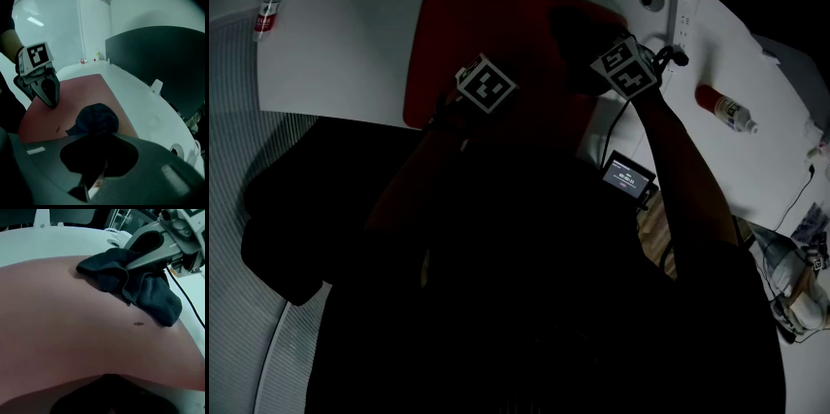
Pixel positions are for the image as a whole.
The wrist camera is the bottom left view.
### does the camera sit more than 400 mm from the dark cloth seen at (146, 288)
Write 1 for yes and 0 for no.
0

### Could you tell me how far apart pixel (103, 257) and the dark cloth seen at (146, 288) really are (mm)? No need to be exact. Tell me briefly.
About 86 mm apart.

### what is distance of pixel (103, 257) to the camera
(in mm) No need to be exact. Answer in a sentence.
It's roughly 166 mm from the lens.

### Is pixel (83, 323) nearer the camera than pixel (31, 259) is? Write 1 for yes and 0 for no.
1

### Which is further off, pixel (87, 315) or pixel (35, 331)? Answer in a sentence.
It's pixel (87, 315).

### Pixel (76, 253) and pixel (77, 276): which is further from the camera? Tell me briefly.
pixel (76, 253)

